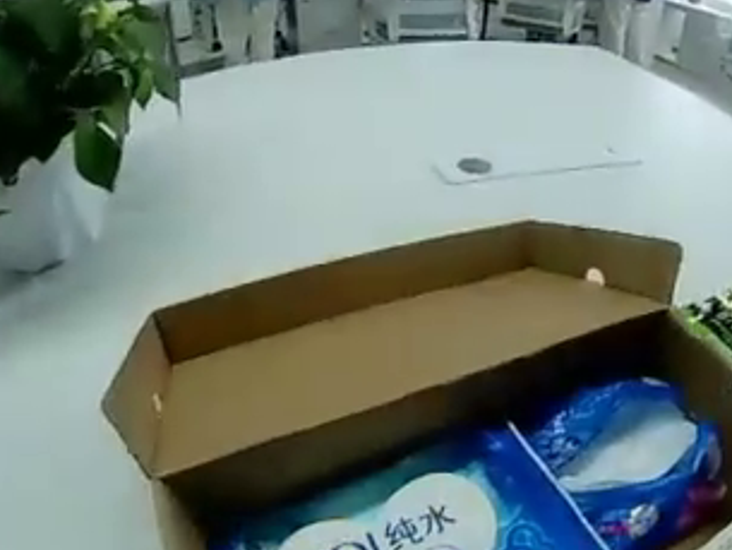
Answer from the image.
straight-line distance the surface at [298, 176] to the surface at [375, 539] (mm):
428
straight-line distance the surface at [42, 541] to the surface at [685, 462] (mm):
391
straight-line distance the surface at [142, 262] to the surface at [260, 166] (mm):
195
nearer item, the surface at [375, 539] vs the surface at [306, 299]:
surface at [375, 539]
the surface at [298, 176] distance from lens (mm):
563
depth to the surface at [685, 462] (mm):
211
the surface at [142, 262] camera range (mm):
458
